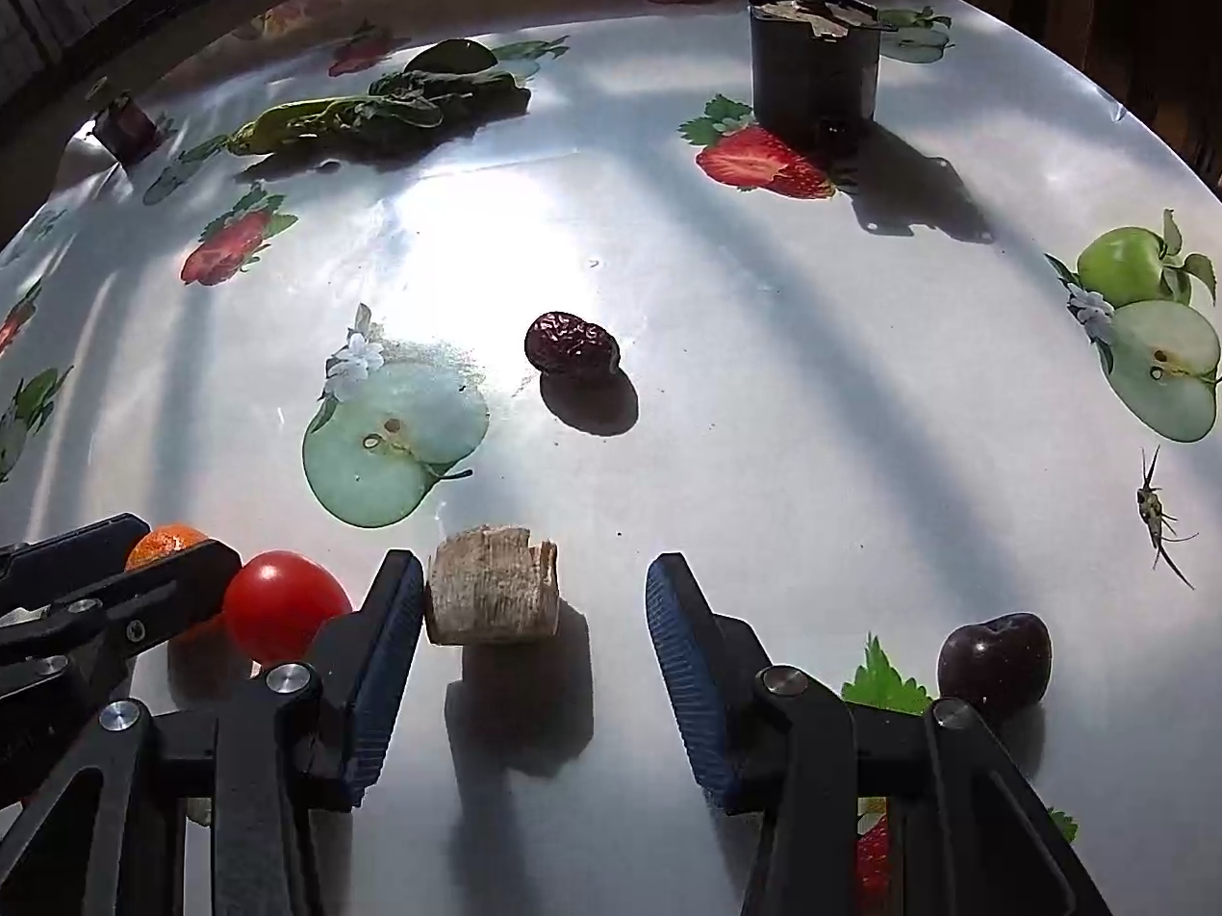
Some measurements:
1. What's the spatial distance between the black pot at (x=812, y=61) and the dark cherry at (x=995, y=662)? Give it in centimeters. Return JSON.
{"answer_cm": 21.4}
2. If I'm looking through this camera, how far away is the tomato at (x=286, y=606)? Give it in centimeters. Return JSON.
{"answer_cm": 12.3}
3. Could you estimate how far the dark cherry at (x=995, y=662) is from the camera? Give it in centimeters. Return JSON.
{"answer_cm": 8.0}
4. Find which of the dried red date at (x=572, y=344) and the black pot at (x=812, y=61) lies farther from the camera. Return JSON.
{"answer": "black pot"}
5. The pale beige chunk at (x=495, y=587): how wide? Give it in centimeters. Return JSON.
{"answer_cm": 2.7}
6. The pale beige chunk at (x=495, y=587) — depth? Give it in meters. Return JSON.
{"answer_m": 0.112}
